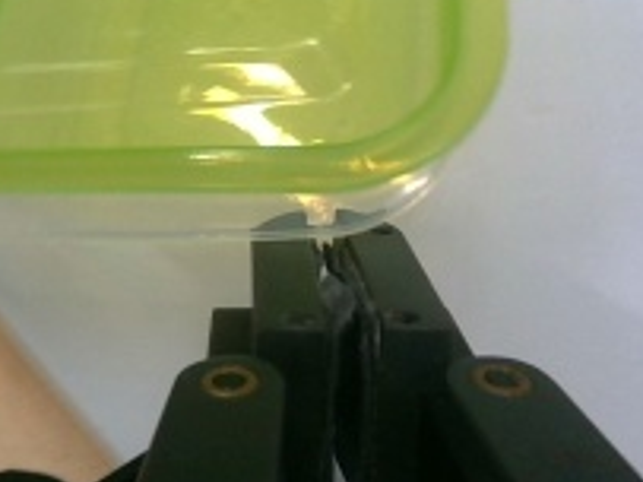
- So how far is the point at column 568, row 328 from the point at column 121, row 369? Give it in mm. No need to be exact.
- 92 mm.
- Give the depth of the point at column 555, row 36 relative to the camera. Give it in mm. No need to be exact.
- 168 mm.
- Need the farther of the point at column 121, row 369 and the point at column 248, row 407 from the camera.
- The point at column 121, row 369.
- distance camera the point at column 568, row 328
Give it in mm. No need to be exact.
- 143 mm.
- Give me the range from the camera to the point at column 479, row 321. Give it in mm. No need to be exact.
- 143 mm.
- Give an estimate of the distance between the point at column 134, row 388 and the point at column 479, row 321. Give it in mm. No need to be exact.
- 72 mm.
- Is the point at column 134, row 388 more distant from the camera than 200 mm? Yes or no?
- No.
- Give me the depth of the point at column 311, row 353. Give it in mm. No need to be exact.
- 76 mm.
